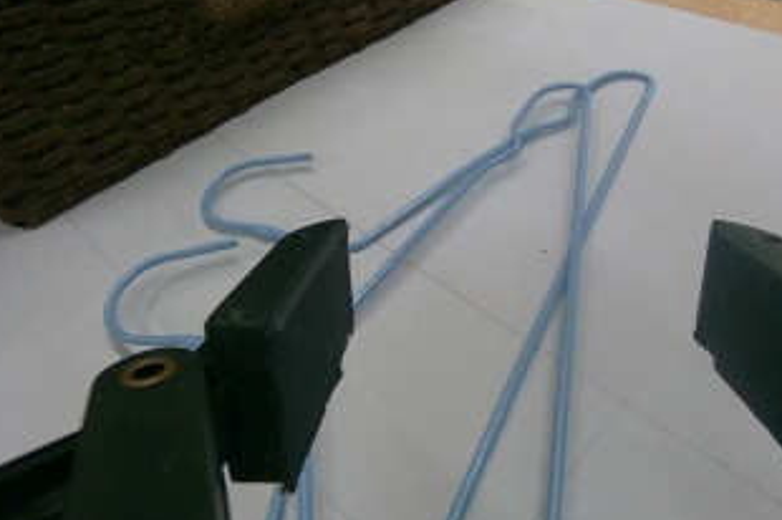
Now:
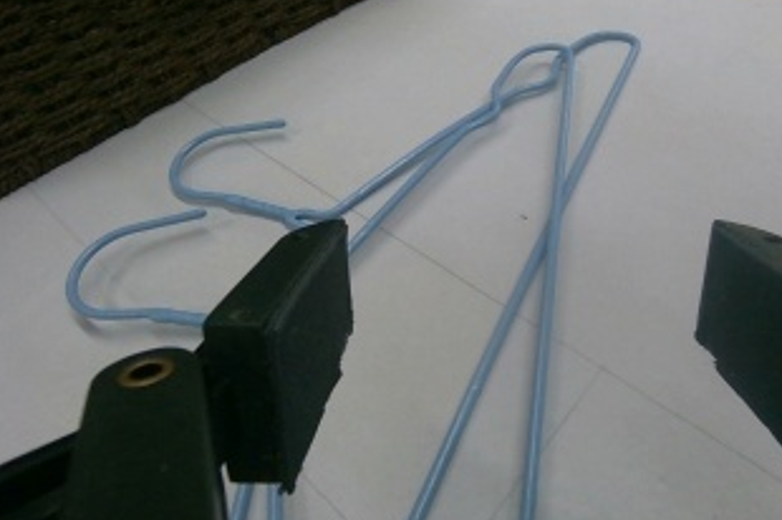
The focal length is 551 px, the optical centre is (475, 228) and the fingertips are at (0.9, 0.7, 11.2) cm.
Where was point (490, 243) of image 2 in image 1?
[512, 276]
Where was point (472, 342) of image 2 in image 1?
[495, 373]
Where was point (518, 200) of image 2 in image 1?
[538, 234]
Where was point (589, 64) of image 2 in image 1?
[605, 102]
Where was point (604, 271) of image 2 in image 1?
[622, 304]
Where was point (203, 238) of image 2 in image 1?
[233, 267]
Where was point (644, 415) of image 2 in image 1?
[664, 447]
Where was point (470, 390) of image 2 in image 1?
[493, 420]
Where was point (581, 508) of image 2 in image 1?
out of view
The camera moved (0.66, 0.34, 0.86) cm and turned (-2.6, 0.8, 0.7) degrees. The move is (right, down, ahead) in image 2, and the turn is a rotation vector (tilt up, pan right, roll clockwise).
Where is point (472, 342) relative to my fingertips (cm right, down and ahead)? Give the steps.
Match in image 1: (495, 373)
Lens distortion: small
With the camera's turn undone = (495, 373) rotated by (2.6, -0.8, -0.7) degrees = (489, 346)
Disparity in x = 489 - 472 = 17 px
Pixels from centre = 489 - 475 = 14 px
Depth = (focal length * move right - pixels from centre * move ahead) / disparity = (551 * 0.66 - 14 * 0.86) / 17 = (363.66 - 12.04) / 17 = 351.62 / 17 = 20.7 cm
Right of the camera = (x - centre x) * depth / focal length = (472 - 475) * 20.7 / 551 = -0.1 cm
Down from the camera = (y - centre y) * depth / focal length = (342 - 228) * 20.7 / 551 = 4.3 cm
Offset = (right, down, depth) - fingertips = (-0.1, 4.3, 20.7) - (0.9, 0.7, 11.2) = (-1.0, 3.6, 9.5) cm
Between the fingers? no
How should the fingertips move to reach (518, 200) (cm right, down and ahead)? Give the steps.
Match in image 1: (538, 234)
Lens distortion: small
With the camera's turn undone = (538, 234) rotated by (2.6, -0.8, -0.7) degrees = (530, 208)
Disparity in x = 530 - 518 = 12 px
Pixels from centre = 530 - 475 = 55 px
Depth = (focal length * move right - pixels from centre * move ahead) / disparity = (551 * 0.66 - 55 * 0.86) / 12 = (363.66 - 47.3) / 12 = 316.36 / 12 = 26.4 cm
Right of the camera = (x - centre x) * depth / focal length = (518 - 475) * 26.4 / 551 = 2.1 cm
Down from the camera = (y - centre y) * depth / focal length = (200 - 228) * 26.4 / 551 = -1.3 cm
Offset = (right, down, depth) - fingertips = (2.1, -1.3, 26.4) - (0.9, 0.7, 11.2) = (1.2, -2.0, 15.2) cm
Between the fingers? no
